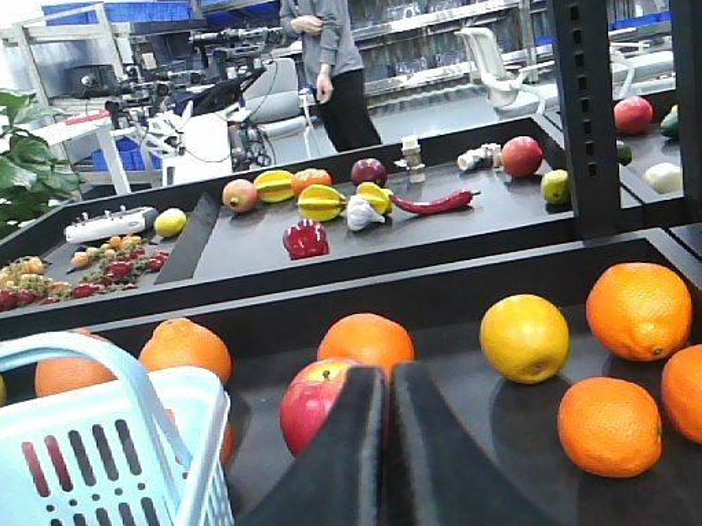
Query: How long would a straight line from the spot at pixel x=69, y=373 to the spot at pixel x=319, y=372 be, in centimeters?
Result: About 33 cm, straight-line.
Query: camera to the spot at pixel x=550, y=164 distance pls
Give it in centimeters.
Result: About 134 cm.
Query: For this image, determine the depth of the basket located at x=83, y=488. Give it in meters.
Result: Approximately 0.52 m.
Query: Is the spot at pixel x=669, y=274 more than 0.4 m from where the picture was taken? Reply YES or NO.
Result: YES
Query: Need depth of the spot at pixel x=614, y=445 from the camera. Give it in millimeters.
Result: 488 mm.
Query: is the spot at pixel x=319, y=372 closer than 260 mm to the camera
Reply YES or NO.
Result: NO
